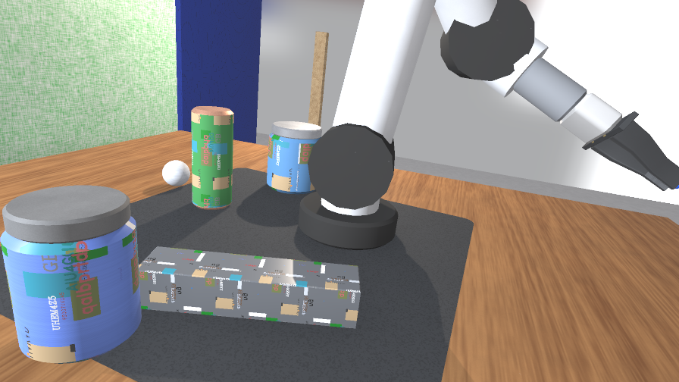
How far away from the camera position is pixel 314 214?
1.549ft

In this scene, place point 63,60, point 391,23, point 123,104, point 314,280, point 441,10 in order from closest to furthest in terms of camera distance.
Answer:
point 314,280 → point 391,23 → point 441,10 → point 63,60 → point 123,104

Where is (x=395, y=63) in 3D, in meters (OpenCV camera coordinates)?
(0.060, -0.137, 0.422)

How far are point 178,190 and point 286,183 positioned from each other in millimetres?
162

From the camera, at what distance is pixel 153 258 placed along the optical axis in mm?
332

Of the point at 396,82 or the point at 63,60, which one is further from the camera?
the point at 63,60

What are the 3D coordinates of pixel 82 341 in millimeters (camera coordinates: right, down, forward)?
(-168, 98, 257)

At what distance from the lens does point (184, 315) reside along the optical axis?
0.323 meters

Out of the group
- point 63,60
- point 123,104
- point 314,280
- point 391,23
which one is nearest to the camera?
point 314,280

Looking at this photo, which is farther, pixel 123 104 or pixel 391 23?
pixel 123 104

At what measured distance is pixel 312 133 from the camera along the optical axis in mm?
611

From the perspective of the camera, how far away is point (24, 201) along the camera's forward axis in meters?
0.251

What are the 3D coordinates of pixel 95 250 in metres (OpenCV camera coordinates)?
(-0.152, 0.037, 0.245)

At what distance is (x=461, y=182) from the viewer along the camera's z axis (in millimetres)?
819

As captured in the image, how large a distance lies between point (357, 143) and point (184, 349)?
0.260 meters

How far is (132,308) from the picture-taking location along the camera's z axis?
283 mm

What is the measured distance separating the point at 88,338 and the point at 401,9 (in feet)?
1.286

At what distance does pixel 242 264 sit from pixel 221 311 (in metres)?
0.042

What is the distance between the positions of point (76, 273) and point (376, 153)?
0.295 m

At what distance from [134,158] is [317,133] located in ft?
1.186

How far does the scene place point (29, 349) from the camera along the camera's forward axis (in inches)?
10.04

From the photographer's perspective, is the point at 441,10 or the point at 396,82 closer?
the point at 396,82

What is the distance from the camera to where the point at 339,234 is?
0.459 metres
